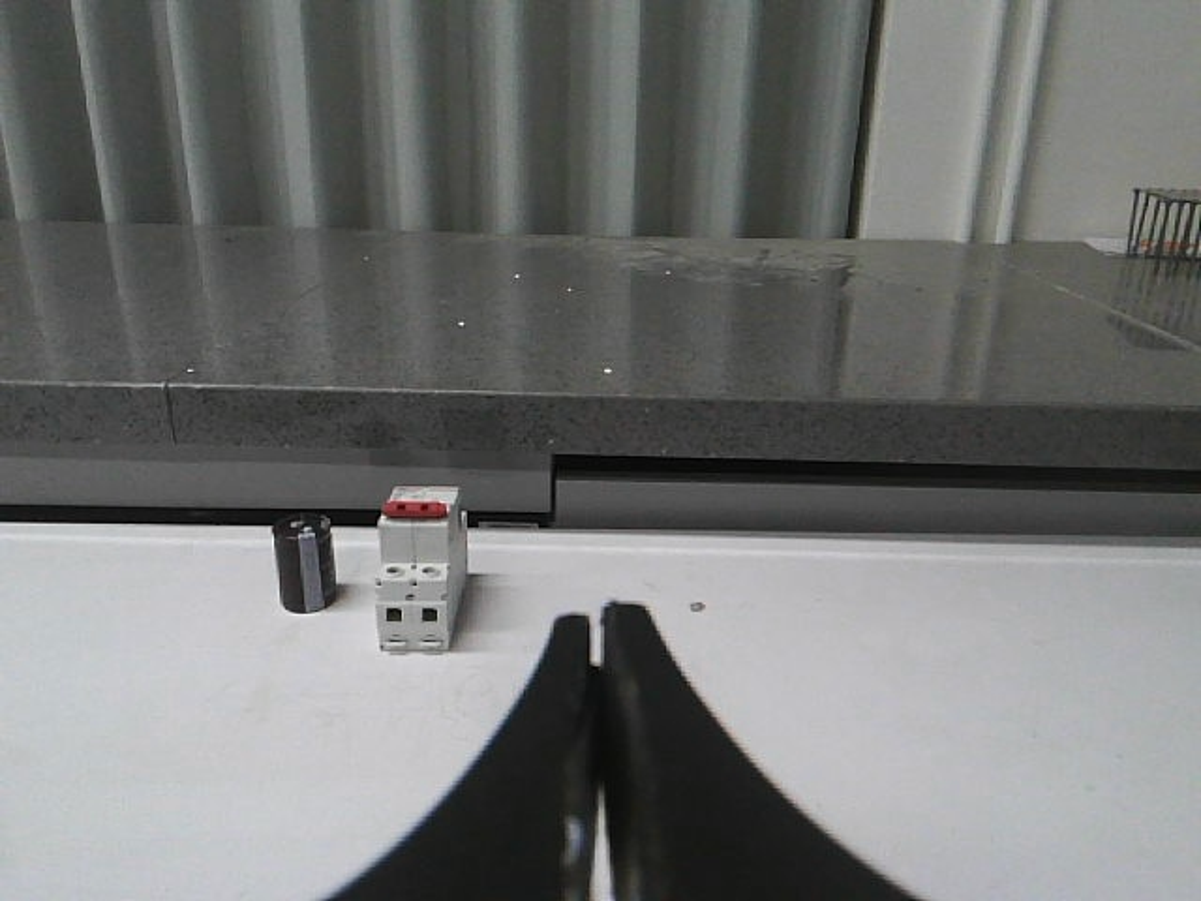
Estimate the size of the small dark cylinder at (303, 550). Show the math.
Actual size ≈ 5.2 cm
Edge pixels: (300, 513), (310, 610)
Apparent size = √((310 − 300)² + (610 − 513)²) = 98 px
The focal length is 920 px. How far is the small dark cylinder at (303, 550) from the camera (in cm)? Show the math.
Depth = focal length × actual size ÷ apparent size = 920 × 5.2 ÷ 98 = 48.8 cm
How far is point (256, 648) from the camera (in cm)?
47.0
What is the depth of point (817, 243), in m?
1.11
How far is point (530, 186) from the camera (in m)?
1.14
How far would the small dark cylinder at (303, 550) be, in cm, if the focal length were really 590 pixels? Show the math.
Depth = focal length × actual size ÷ apparent size = 590 × 5.2 ÷ 98 = 31.3 cm
